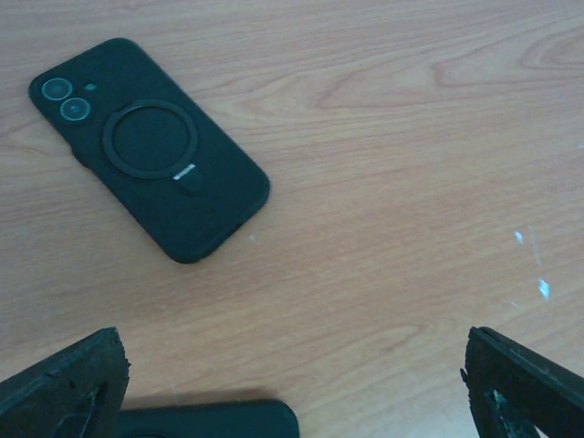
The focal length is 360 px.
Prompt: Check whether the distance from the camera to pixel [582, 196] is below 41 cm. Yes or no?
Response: Yes.

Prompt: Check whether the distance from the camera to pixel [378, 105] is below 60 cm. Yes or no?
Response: Yes.

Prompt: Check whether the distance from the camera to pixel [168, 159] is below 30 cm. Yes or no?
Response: Yes.

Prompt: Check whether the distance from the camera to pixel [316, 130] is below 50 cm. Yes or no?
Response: Yes.

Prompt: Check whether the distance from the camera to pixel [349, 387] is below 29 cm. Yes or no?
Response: Yes.

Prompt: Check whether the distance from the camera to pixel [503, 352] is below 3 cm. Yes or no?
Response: No.

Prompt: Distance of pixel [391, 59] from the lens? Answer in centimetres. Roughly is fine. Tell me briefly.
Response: Close to 29 cm.

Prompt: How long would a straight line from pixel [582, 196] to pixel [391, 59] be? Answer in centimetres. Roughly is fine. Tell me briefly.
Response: Approximately 19 cm.

